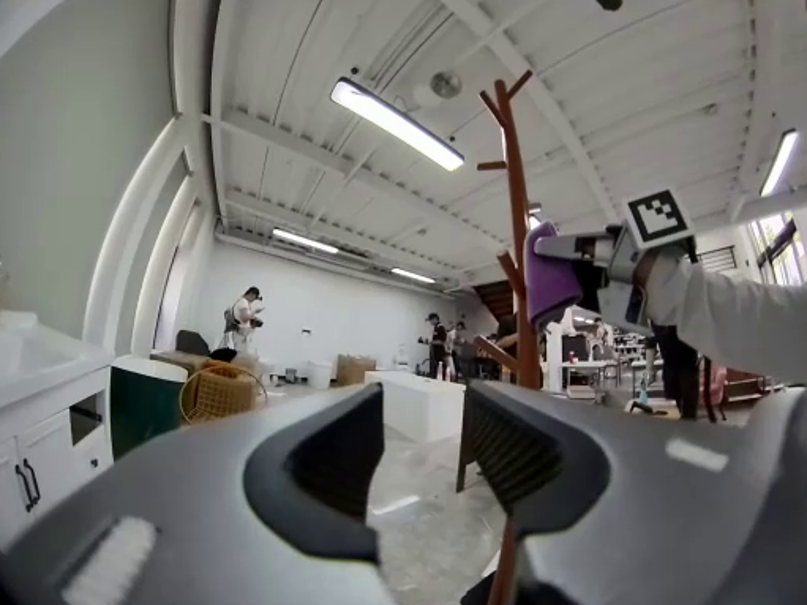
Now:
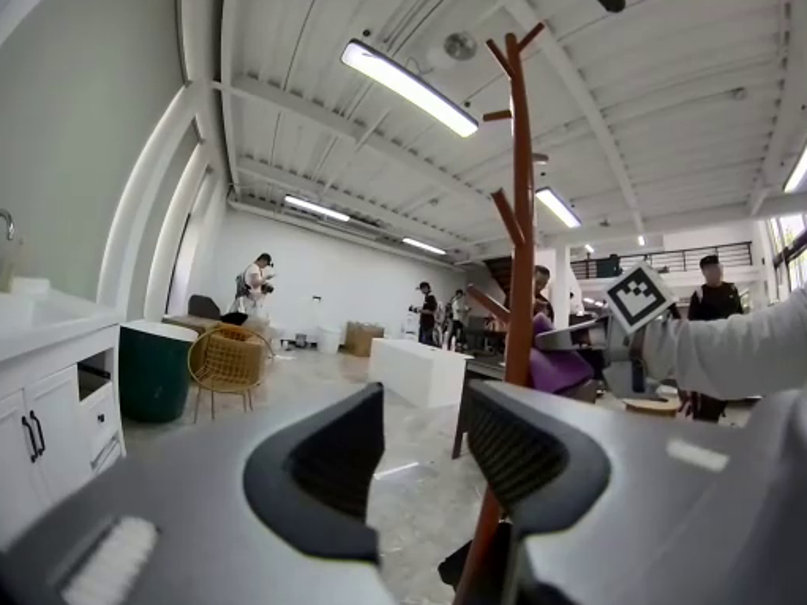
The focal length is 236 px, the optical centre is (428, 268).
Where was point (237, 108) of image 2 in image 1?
[226, 141]
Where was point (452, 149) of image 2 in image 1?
[438, 181]
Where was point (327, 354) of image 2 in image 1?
[318, 389]
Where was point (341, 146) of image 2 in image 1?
[330, 179]
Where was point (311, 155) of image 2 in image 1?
[300, 188]
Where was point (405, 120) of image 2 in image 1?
[392, 155]
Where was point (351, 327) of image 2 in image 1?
[342, 360]
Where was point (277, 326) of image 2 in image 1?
[266, 361]
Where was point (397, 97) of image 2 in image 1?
[384, 133]
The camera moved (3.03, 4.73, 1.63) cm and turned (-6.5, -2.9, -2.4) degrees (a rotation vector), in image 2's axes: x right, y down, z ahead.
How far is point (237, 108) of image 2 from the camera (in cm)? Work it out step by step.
In image 1: (226, 141)
Lens distortion: too large to triangulate
Estimated depth ≈ 187.9 cm
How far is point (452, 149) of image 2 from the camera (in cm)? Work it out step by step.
In image 1: (438, 181)
Lens distortion: small
With the camera's turn undone = (438, 181) rotated by (6.5, 2.9, 2.4) degrees = (455, 149)
Shift in x = 455 - 452 = 3 px, too small to triangulate
Estimated depth ≈ 252.0 cm
